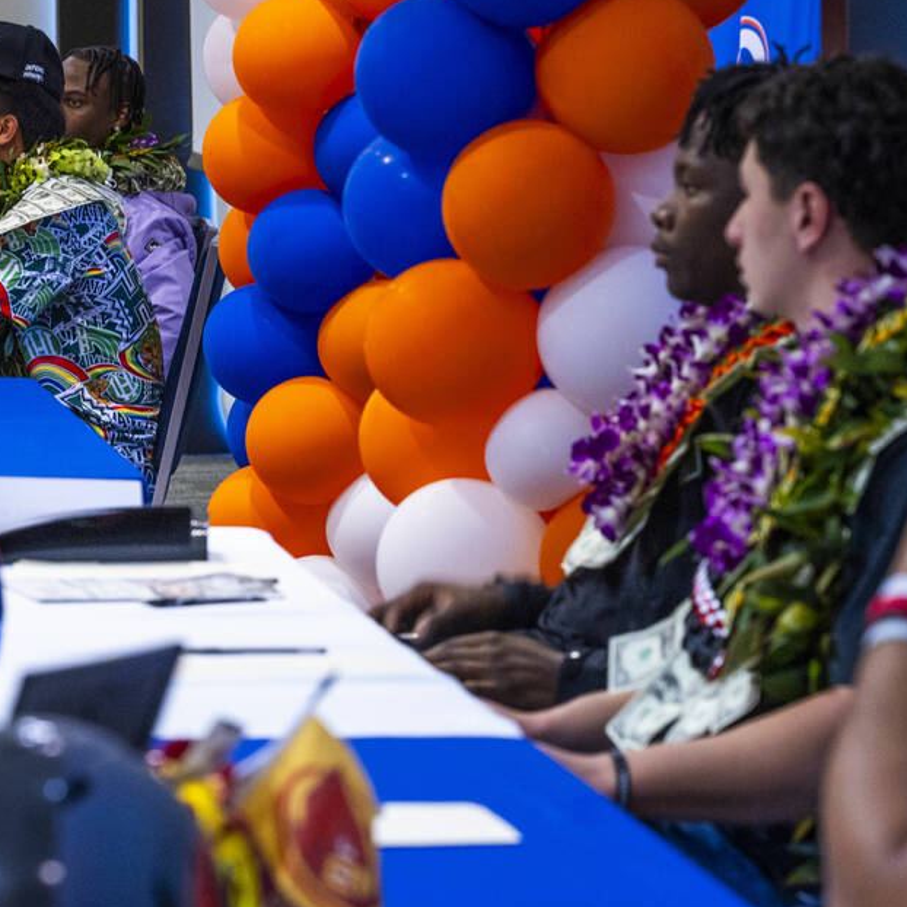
From the camera's viewpoint, the closer of the orange balloon @ (451,343) and the necklace @ (799,403) is the necklace.
For the blue balloon @ (441,75) versus the spot at pixel (811,274), the deeper object is the blue balloon @ (441,75).
Looking through the camera, the spot at pixel (130,381) is about 5.58m away.
The distance between the lens and the spot at pixel (28,258) is 5.30m.
The spot at pixel (524,534) lies at roughly 4.82m from the camera.
